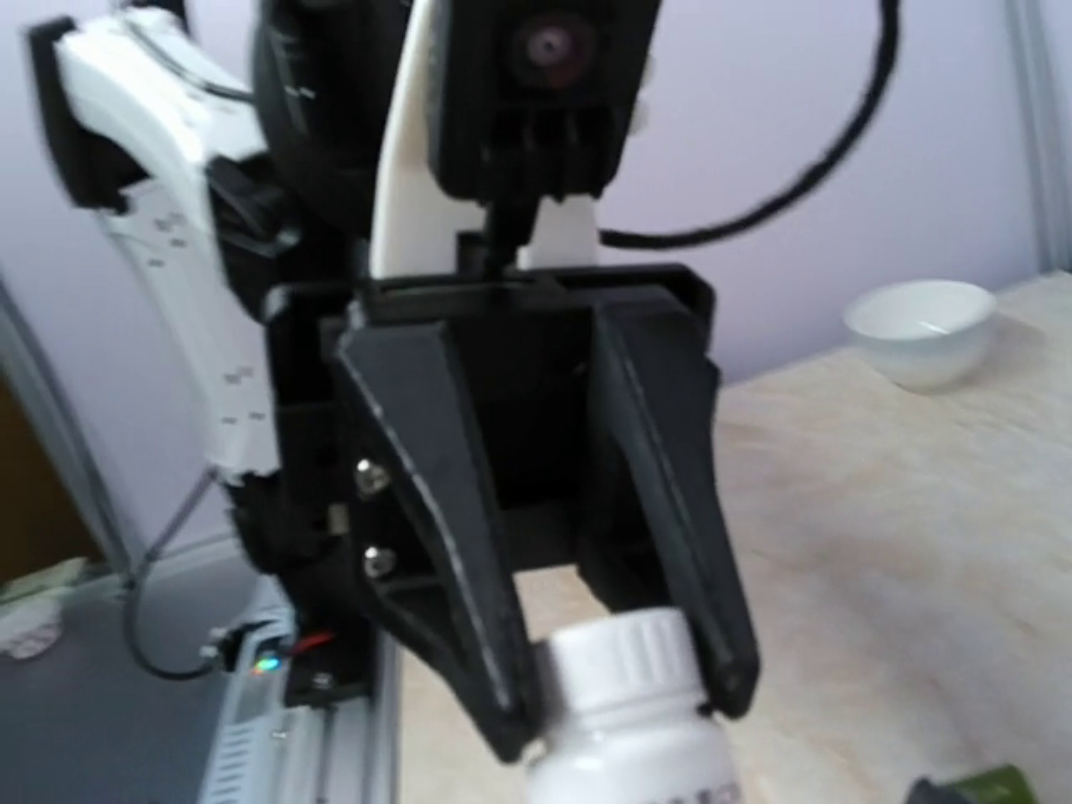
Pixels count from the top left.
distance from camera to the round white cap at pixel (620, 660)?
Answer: approx. 11.7 cm
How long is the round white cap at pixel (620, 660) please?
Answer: approx. 2.3 cm
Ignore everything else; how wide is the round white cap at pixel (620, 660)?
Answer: approx. 1.2 cm
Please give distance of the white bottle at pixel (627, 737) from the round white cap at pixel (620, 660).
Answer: approx. 1.1 cm
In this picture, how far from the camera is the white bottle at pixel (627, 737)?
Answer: approx. 11.2 cm
